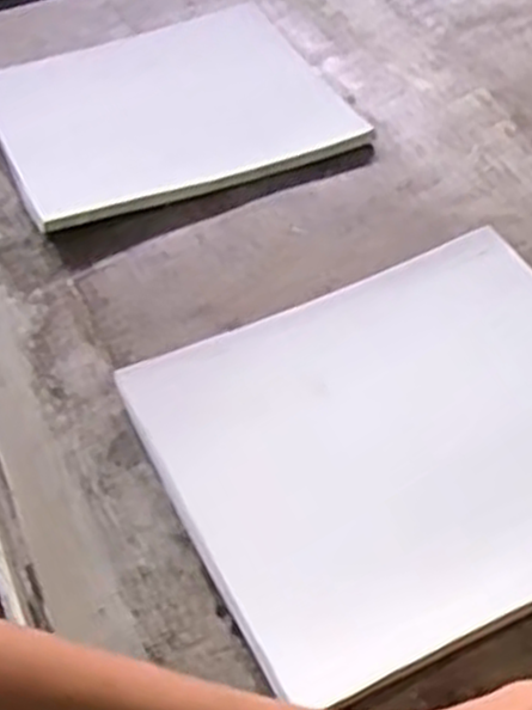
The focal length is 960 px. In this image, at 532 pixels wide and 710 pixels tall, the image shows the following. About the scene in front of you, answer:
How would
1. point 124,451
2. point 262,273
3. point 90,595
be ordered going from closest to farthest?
point 90,595
point 124,451
point 262,273

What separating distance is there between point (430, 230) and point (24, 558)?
0.357 m

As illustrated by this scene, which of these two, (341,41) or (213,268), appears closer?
(213,268)

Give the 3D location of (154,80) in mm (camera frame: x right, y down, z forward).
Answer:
(-99, -244, 835)

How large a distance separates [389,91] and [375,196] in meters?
0.151

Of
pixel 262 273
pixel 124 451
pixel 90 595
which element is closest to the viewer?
pixel 90 595

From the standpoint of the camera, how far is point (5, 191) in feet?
2.407

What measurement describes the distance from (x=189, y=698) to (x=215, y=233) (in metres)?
0.401

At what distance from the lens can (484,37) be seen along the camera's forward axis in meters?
0.868

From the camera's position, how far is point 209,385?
22.57 inches

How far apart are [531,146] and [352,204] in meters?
0.161

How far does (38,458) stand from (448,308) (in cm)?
26.9

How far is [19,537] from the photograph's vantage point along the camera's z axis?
524mm

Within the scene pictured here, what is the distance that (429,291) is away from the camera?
62.1 centimetres

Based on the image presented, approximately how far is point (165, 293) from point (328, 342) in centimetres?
12.8

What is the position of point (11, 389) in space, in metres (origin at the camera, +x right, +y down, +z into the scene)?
(-0.160, 0.021, 0.597)

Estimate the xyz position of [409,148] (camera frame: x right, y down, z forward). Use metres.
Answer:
(0.113, -0.164, 0.753)

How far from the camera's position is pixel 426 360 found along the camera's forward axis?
1.909 ft

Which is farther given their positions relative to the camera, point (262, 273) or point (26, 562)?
point (262, 273)

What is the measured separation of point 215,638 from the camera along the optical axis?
482 mm

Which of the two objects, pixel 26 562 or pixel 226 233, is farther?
pixel 226 233

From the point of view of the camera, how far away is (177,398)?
0.569 m

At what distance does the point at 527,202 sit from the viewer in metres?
0.703
